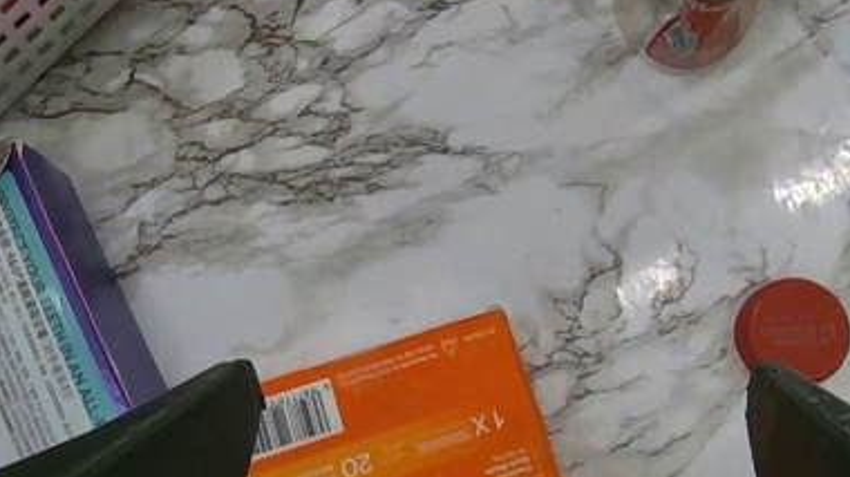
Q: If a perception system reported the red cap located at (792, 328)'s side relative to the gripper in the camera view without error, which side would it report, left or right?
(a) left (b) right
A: (b) right
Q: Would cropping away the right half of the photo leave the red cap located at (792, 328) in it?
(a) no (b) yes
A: (a) no
